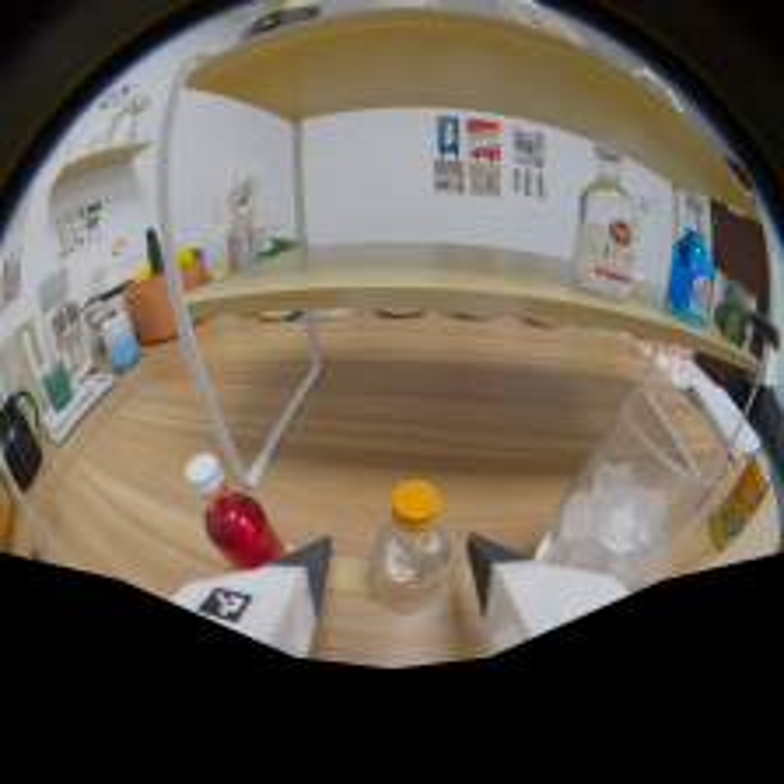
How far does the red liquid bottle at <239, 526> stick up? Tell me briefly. The red liquid bottle at <239, 526> stands 9.7 cm high.
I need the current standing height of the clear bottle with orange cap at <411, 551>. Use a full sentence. The clear bottle with orange cap at <411, 551> stands 9.7 cm high.
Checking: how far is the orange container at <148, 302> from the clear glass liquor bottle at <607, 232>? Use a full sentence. The segment joining the orange container at <148, 302> and the clear glass liquor bottle at <607, 232> has a length of 70.5 cm.
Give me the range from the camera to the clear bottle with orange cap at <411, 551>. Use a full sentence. From where the picture was taken, the clear bottle with orange cap at <411, 551> is about 12.0 cm away.
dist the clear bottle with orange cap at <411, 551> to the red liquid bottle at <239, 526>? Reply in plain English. Straight-line distance, the clear bottle with orange cap at <411, 551> to the red liquid bottle at <239, 526>: 8.5 cm.
